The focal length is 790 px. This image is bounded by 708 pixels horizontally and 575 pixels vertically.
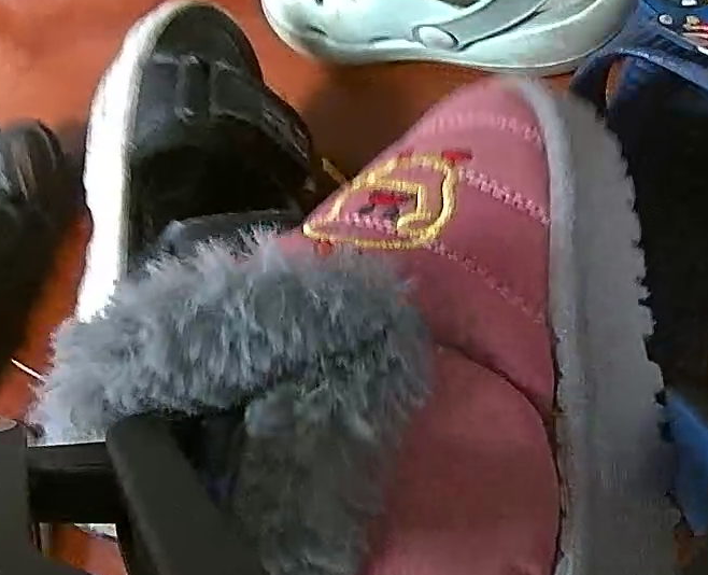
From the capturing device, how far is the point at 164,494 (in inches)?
3.19

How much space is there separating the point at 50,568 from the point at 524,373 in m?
0.07

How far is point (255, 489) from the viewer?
0.338 ft

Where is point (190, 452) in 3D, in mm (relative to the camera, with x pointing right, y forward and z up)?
(-22, 103, -22)

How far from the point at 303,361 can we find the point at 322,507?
0.02m

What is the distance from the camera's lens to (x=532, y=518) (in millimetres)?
104

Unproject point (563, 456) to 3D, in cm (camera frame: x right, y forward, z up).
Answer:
(2.9, 10.9, -2.4)

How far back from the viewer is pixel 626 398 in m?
0.12

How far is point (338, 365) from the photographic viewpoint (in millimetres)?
108

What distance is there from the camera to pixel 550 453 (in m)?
0.11

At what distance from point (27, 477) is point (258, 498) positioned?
0.104 feet

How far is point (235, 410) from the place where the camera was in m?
0.11

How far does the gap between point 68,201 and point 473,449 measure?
34.6 centimetres

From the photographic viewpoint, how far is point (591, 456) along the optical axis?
0.11 m

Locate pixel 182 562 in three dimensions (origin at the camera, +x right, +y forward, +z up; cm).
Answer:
(-1.6, 7.0, -2.5)

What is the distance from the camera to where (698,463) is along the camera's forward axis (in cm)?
10.1
